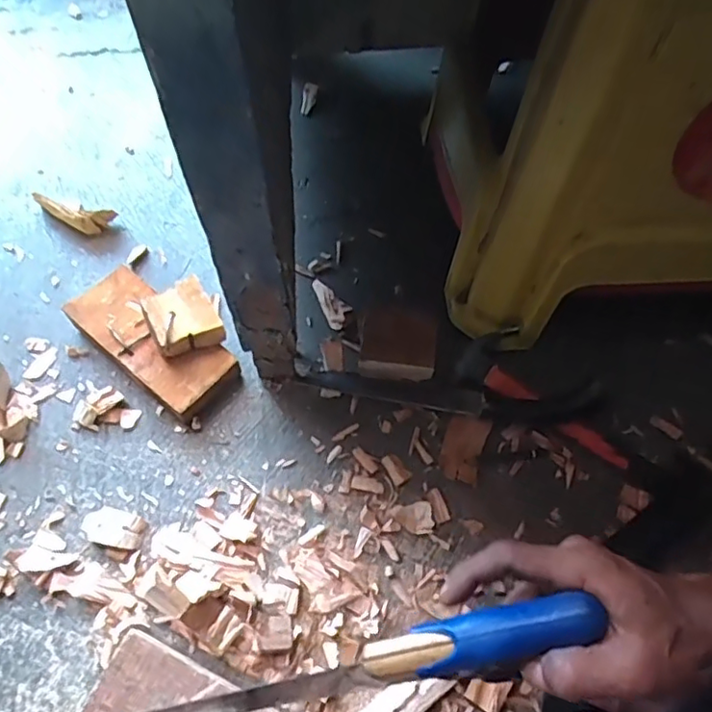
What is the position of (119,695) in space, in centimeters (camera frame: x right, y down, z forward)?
(-18.2, 26.1, 47.0)

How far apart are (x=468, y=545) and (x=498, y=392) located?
0.15m

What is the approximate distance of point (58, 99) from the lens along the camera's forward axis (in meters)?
0.79

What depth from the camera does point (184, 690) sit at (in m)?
0.47

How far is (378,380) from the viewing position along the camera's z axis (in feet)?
2.03

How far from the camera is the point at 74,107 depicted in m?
0.79

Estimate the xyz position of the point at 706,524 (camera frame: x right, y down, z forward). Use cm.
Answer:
(32.7, 15.7, 56.9)

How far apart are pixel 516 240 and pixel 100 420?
428mm

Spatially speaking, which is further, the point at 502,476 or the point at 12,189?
the point at 12,189

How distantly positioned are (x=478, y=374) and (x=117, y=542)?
36.4cm

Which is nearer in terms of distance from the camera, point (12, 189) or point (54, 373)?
point (54, 373)

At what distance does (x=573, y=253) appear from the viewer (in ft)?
1.71

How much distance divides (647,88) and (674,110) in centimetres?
2.7

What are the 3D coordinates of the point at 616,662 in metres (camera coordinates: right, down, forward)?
(0.131, 0.154, 0.308)

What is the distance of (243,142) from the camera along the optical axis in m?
0.37

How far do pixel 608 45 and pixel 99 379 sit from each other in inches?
20.80

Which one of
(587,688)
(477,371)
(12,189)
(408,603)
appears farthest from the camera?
(12,189)

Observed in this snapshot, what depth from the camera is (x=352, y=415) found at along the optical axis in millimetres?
610

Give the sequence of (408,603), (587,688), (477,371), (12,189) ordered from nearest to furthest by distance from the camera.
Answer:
(587,688) → (408,603) → (477,371) → (12,189)

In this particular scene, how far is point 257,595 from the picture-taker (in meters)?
0.52

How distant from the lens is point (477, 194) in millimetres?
553

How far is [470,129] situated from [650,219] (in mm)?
169
